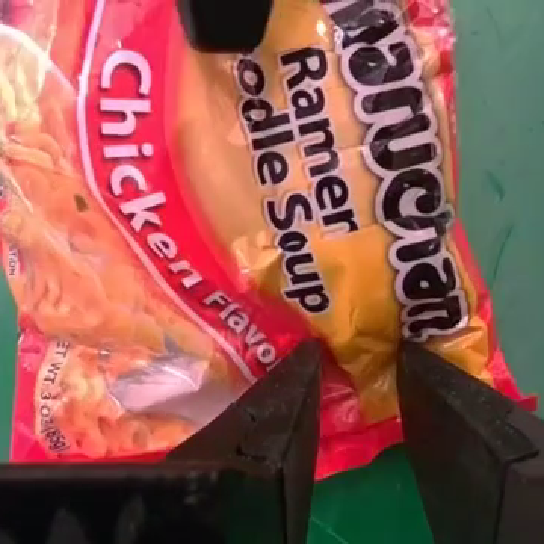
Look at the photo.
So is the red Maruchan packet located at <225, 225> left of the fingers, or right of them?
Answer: left
